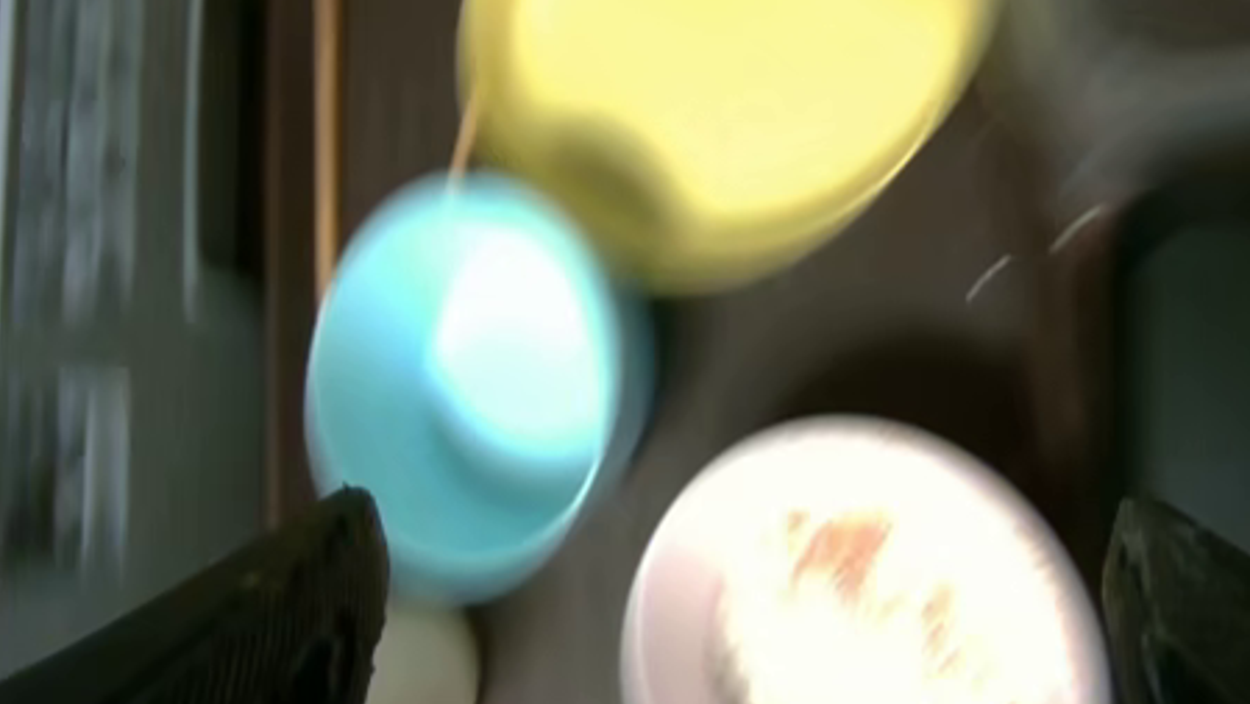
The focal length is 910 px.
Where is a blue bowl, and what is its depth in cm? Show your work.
Pixel: (480, 365)
Edge pixels: (354, 237), (573, 519)
Apparent size = √((573 - 354)² + (519 - 237)²) = 357 px
Real size ≈ 11.7 cm
Distance = focal length · real size / apparent size = 910 · 11.7 / 357 = 29.8 cm
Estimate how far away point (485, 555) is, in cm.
27.7
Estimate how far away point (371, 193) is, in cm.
35.9
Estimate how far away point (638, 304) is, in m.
0.302
